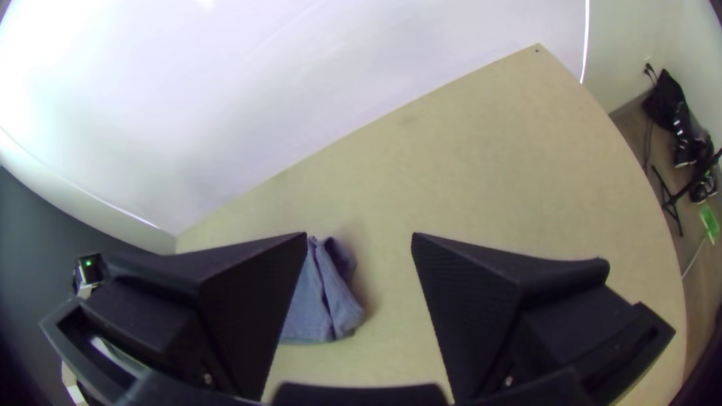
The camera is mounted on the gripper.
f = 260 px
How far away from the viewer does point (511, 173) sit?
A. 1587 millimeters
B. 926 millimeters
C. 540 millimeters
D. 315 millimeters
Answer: D
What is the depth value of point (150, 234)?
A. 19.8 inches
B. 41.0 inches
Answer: B
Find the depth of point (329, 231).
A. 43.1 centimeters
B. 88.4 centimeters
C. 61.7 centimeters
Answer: A
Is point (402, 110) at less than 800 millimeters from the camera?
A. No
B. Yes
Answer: B
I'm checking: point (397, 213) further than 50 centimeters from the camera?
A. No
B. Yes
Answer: A
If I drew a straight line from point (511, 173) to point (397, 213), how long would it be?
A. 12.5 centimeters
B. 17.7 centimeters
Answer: B
